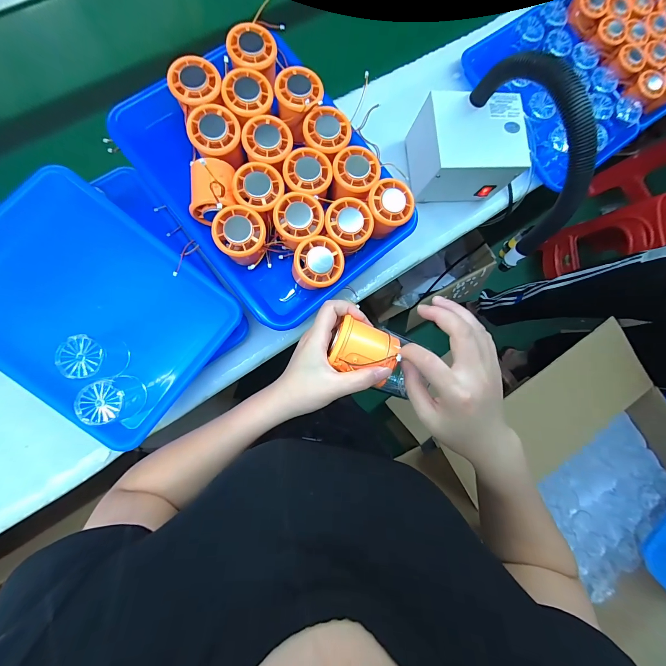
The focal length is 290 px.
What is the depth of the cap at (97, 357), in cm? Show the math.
Edge pixels: (54, 357), (130, 357)
Physical size ≈ 10.3 cm
Apparent size = 130 − 54 = 76 px
Depth = focal length × physical size / apparent size = 290 × 10.3 / 76 = 39.3 cm
